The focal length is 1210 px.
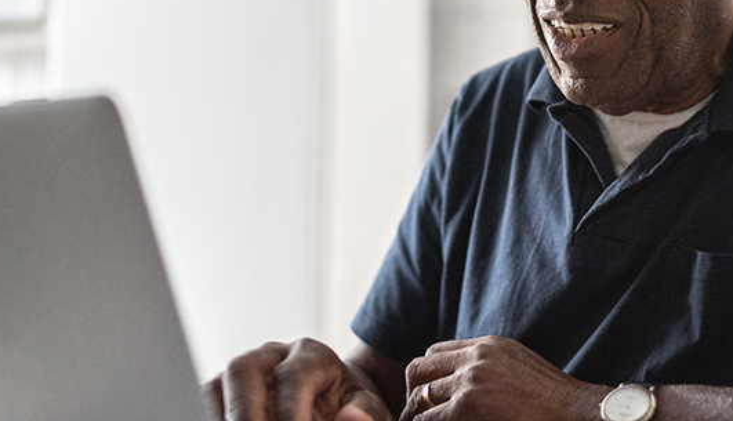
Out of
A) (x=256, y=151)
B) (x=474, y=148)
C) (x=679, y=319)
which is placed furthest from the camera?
(x=256, y=151)

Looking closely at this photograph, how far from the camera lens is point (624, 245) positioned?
1.13 meters

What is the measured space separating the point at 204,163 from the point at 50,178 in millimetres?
2213

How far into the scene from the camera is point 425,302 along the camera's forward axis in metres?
1.31

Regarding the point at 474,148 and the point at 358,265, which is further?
the point at 358,265

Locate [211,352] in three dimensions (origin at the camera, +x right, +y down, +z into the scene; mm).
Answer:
(-347, 321, 2829)

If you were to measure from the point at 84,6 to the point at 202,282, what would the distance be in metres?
0.73

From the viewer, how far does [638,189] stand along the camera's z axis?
3.72ft

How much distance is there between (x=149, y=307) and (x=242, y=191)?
2.21m

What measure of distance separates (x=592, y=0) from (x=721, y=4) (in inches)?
5.4

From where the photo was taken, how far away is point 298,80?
8.98 ft

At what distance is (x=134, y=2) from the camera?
2.91 m

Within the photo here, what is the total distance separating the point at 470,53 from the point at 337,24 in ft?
1.77

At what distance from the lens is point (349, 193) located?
2.80 meters

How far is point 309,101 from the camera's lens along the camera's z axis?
273cm

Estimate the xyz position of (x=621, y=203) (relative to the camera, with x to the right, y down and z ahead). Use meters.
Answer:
(0.24, -0.01, 1.14)

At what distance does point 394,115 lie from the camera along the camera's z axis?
2.98m

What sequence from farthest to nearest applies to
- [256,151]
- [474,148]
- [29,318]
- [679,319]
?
1. [256,151]
2. [474,148]
3. [679,319]
4. [29,318]

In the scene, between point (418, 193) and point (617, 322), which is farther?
point (418, 193)

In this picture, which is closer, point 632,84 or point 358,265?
point 632,84

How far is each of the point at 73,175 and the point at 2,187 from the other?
0.08m

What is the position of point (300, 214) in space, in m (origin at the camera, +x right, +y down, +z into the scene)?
(-0.15, 0.01, 2.74)

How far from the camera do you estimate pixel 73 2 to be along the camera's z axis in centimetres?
298
